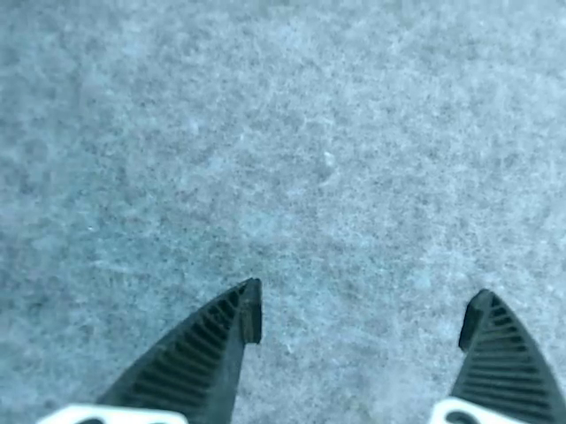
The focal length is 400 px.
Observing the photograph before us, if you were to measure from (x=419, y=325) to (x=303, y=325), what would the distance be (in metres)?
0.04

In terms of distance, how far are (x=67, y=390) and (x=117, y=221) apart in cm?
5.3

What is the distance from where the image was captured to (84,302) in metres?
0.12

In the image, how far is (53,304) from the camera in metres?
0.12

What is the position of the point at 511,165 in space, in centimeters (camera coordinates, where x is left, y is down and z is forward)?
(-8.1, -1.7, 14.9)

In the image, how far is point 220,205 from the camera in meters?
0.13

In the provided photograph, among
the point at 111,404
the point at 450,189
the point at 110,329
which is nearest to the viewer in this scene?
the point at 111,404

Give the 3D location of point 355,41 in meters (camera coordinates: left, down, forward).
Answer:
(-0.023, -0.063, 0.147)

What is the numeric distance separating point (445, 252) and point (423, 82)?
63 mm

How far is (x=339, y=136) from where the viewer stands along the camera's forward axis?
140mm

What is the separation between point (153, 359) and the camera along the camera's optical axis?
3.45 inches

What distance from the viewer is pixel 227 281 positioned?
0.13m

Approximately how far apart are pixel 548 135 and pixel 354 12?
8.7cm

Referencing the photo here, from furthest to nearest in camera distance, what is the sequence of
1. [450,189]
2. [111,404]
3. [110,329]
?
[450,189] > [110,329] > [111,404]

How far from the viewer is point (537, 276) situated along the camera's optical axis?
0.473 ft

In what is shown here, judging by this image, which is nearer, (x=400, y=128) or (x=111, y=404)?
(x=111, y=404)

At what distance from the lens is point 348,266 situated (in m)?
0.14

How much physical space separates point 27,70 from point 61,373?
97mm

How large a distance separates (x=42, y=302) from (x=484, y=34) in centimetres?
18.1

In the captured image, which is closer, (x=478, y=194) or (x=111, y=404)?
(x=111, y=404)

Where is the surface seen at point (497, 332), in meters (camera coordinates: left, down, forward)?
(-0.049, 0.029, 0.096)

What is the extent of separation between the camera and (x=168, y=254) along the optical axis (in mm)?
128

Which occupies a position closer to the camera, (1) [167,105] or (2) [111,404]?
(2) [111,404]
